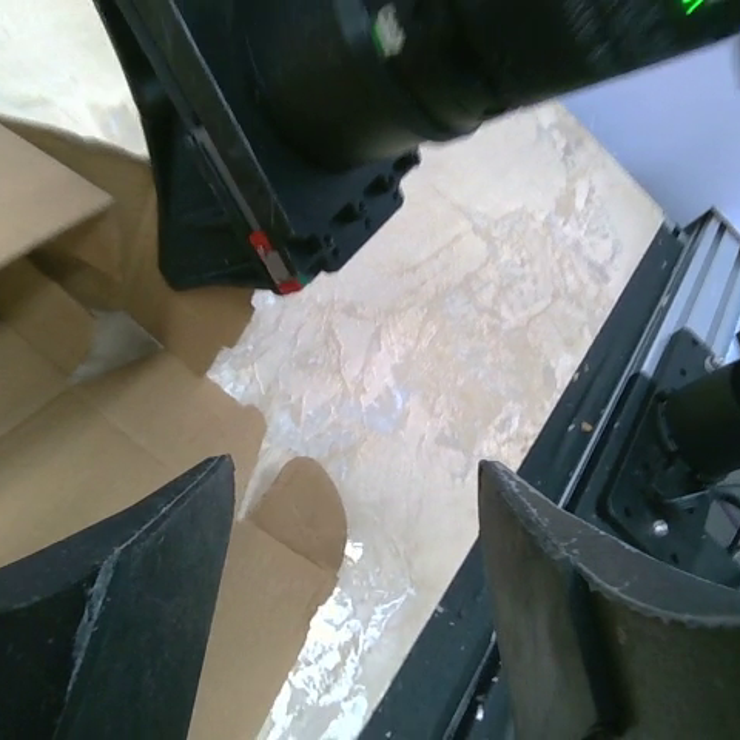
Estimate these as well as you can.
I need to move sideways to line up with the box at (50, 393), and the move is 12.8 centimeters to the left.
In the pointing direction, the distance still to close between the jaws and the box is 7.6 centimeters.
